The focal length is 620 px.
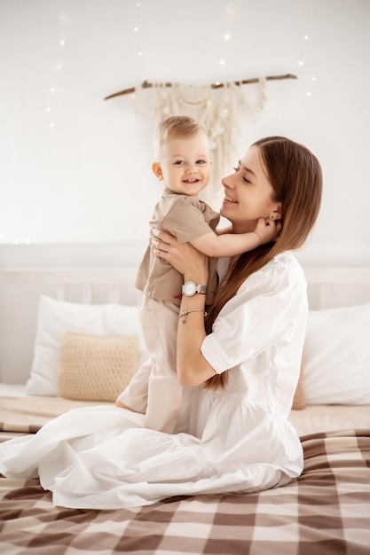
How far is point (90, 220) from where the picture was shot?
10.4ft

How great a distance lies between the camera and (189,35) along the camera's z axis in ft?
9.75

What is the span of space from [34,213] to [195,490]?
2.14m

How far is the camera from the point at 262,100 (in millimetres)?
2914

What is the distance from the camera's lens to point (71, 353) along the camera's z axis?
2.62 meters

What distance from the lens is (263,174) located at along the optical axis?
1.63m

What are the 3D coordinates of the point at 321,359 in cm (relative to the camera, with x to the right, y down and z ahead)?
(56, 33, 251)

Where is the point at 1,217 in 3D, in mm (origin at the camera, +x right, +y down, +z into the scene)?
(-981, -320, 3299)

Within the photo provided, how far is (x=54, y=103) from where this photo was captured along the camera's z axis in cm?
315

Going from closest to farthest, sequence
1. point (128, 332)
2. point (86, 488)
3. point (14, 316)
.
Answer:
point (86, 488)
point (128, 332)
point (14, 316)

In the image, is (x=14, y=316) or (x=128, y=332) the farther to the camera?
(x=14, y=316)

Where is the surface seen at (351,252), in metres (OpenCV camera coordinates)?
(0.78, -0.12, 2.90)

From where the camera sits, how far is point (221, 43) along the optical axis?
295cm

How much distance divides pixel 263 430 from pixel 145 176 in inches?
71.3

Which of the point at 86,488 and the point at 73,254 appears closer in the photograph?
the point at 86,488

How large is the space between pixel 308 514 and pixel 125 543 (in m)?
0.41

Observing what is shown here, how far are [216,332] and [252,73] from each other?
1814mm

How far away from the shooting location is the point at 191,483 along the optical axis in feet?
4.85

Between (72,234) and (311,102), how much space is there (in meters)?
1.35

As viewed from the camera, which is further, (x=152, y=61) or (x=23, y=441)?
(x=152, y=61)

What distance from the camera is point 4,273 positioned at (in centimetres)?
307

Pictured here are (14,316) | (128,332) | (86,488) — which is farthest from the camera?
(14,316)

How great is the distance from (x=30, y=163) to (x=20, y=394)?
1.20 m
